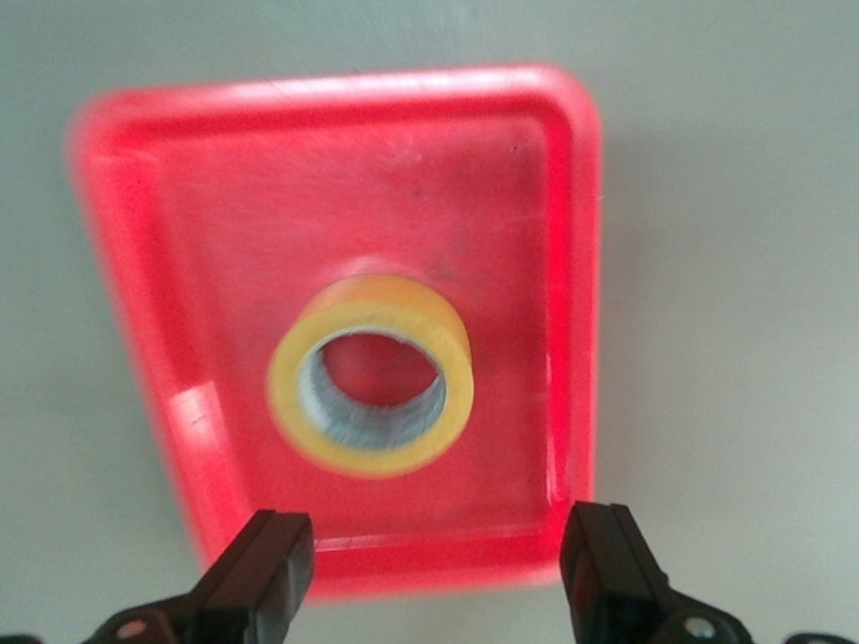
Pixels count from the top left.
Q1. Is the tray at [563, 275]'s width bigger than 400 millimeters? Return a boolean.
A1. false

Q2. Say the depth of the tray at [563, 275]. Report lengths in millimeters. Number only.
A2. 342

